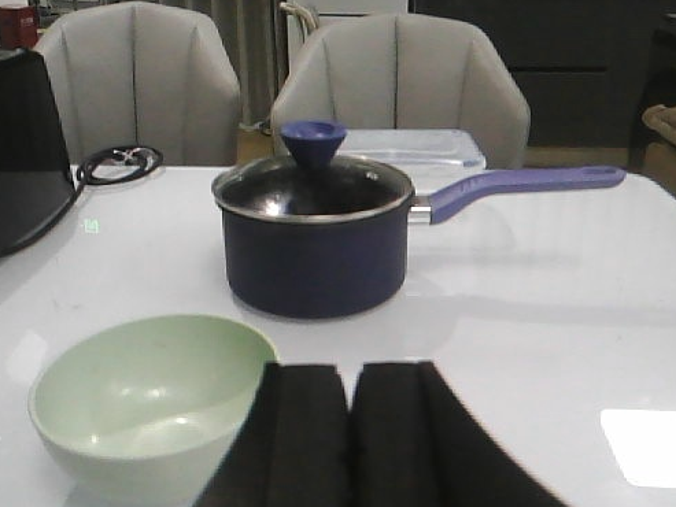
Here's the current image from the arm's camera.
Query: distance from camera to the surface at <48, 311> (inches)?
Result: About 22.4 in from the camera.
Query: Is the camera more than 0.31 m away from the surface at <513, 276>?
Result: yes
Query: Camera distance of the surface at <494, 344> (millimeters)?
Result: 522 mm, roughly.
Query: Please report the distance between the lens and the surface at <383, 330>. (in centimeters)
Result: The surface at <383, 330> sits about 54.1 cm away.
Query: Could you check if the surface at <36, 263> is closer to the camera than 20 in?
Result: no
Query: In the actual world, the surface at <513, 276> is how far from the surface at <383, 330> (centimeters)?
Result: I get 16.2 cm.
